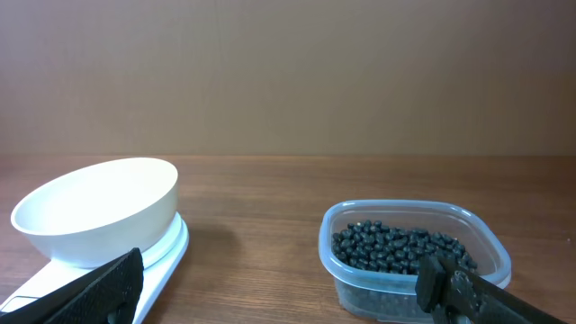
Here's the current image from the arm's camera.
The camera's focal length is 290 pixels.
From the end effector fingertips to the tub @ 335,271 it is 17.3 cm.
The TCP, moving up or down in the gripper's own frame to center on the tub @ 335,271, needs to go 11.9 cm down.
